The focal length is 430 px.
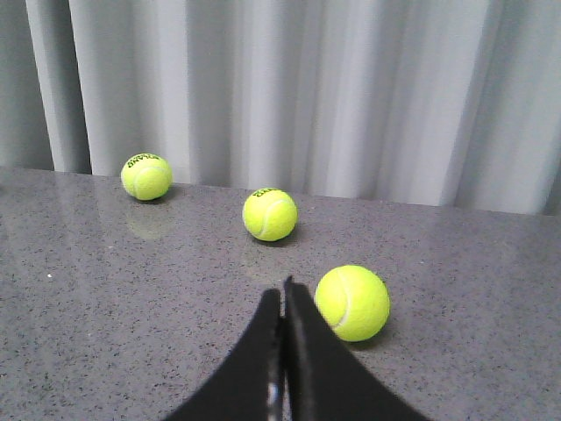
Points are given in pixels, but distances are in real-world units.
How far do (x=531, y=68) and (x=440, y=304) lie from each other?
38.0cm

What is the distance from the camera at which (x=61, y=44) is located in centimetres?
63.7

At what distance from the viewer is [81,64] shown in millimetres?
634

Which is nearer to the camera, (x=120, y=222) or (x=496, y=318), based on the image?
(x=496, y=318)

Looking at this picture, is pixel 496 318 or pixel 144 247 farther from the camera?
pixel 144 247

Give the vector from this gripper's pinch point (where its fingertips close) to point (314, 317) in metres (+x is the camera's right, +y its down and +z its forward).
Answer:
(0.005, -0.006, -0.022)

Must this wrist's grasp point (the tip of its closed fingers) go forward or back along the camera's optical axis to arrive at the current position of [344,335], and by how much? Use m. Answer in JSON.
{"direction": "forward", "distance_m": 0.259}

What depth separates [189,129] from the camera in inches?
25.79

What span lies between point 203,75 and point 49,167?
13.00 inches

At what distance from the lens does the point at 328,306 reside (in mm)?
378

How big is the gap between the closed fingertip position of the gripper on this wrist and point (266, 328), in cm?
2.8

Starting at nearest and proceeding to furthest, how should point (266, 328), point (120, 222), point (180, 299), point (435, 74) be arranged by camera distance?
point (266, 328) → point (180, 299) → point (120, 222) → point (435, 74)

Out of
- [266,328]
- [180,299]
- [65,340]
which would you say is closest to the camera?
[266,328]

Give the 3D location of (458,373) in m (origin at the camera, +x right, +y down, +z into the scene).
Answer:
(0.154, 0.148, 0.372)

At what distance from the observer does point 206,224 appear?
580mm

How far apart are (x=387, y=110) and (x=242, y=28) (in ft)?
0.803

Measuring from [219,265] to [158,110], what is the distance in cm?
30.4

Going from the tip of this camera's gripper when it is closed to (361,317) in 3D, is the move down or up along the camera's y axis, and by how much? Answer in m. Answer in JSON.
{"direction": "down", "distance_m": 0.068}

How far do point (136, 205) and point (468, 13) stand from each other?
1.713 feet

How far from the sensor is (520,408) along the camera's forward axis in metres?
0.342

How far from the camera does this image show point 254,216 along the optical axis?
0.516 m

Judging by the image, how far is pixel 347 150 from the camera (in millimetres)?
666

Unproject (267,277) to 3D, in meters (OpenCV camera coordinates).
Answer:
(-0.011, 0.086, 0.479)

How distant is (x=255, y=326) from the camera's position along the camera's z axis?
3.59 inches

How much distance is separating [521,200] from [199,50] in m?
0.540

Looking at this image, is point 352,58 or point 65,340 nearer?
point 65,340

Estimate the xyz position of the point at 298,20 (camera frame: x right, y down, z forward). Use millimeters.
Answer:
(29, -249, 601)
